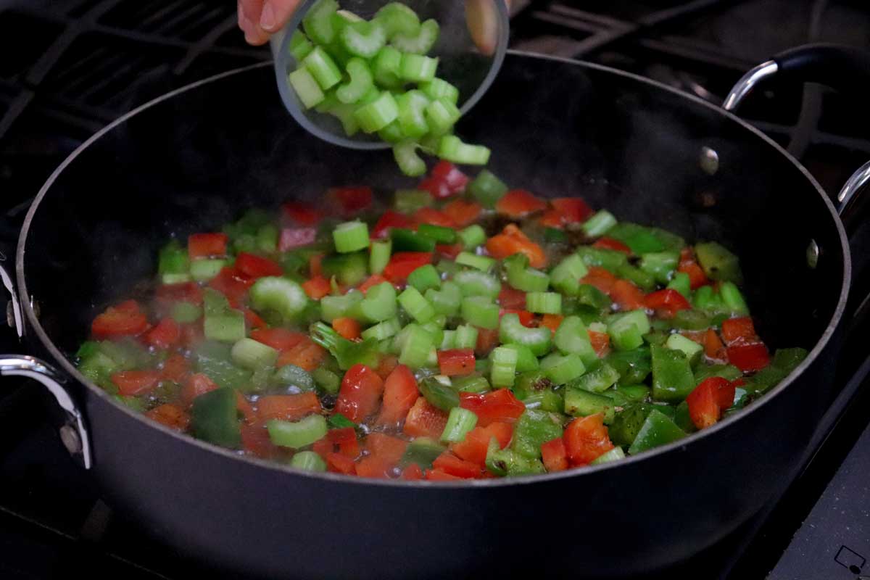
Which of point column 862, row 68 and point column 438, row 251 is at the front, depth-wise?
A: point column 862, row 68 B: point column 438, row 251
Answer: A
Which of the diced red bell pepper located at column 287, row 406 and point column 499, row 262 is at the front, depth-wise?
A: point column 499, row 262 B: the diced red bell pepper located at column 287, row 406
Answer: B
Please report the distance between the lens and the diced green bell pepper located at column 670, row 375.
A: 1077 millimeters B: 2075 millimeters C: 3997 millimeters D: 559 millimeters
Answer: D
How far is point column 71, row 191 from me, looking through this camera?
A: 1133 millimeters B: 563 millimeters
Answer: B
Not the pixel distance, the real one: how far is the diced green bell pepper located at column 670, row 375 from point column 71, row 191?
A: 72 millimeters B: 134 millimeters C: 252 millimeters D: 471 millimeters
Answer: C
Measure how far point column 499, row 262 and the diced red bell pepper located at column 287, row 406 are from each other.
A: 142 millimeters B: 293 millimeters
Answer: A
